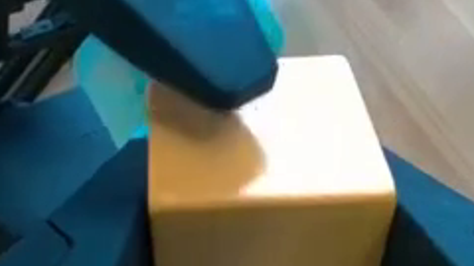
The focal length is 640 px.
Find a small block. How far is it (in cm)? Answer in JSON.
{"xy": [269, 172], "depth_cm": 8.3}
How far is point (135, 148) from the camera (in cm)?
10.0
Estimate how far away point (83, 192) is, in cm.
8.4
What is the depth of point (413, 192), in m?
0.083
